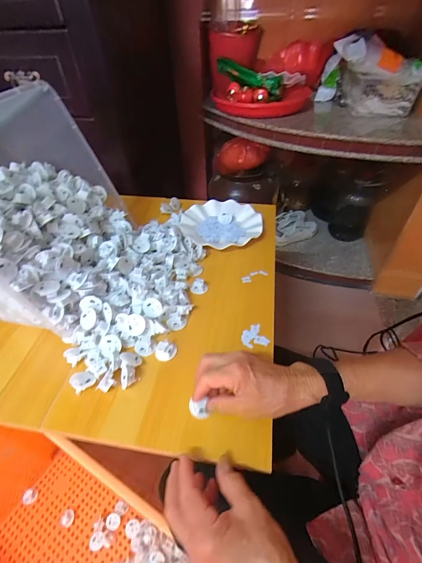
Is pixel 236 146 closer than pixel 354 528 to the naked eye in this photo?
No

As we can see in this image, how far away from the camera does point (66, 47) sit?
66.7cm

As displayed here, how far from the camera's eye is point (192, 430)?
358 millimetres

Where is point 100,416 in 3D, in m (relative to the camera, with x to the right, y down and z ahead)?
(-0.145, 0.177, 0.372)

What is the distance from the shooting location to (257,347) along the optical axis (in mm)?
442

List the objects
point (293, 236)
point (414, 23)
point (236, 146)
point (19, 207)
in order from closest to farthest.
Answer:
point (19, 207)
point (414, 23)
point (236, 146)
point (293, 236)

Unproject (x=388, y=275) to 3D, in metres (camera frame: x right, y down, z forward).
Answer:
(0.692, -0.022, 1.098)

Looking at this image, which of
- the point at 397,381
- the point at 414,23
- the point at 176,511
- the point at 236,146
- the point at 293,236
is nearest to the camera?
the point at 176,511

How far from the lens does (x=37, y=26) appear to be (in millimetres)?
633

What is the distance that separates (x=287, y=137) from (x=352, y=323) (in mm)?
748

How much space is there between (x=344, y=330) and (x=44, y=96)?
1.151 m

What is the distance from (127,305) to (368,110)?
982 mm

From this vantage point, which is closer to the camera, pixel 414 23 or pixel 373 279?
pixel 414 23

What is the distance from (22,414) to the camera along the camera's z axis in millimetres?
399

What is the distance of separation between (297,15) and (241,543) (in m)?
1.604

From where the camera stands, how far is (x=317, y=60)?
1028mm

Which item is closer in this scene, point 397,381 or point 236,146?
point 397,381

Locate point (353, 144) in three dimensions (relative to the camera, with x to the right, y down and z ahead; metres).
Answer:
(0.418, -0.399, 0.830)

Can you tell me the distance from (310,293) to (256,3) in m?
1.263

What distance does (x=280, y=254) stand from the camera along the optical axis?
127.9cm

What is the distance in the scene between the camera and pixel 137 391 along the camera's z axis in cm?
39.9

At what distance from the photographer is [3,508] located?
0.696 meters

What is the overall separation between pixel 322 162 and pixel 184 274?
99.5cm
